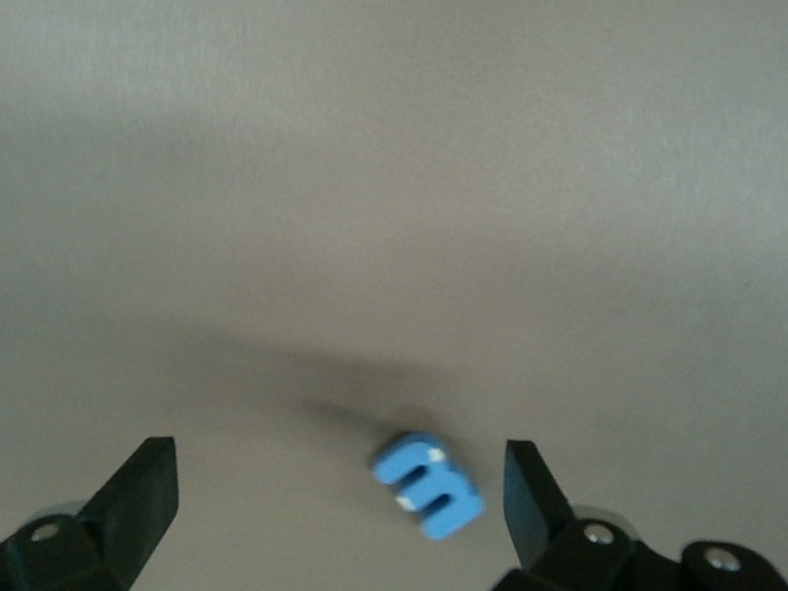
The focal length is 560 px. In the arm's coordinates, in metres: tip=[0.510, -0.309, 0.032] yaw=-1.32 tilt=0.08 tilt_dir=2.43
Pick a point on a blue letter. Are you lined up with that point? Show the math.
Blue letter: pixel (427, 486)
Where the gripper would land: (354, 418)
Gap right in the image ≈ 0.027 m
Gap up in the image ≈ -0.021 m
Image right, in the arm's axes = (cos(yaw), sin(yaw)) = (cos(-1.32), sin(-1.32)) = (0.248, -0.969)
Image up, in the arm's axes = (-sin(yaw), cos(yaw)) = (0.969, 0.248)
Move = gap right * image right + gap up * image up = 0.027 * (0.248, -0.969) + (-0.021) * (0.969, 0.248) = (-0.014, -0.031) m
New position = tip + move = (0.510, -0.309) + (-0.014, -0.031) = (0.496, -0.340) m
Distance to move = sqrt((-0.014)^2 + (-0.031)^2) = 0.034 m
Lined up (within 0.02 m)? 0.034 >= 0.02, so no
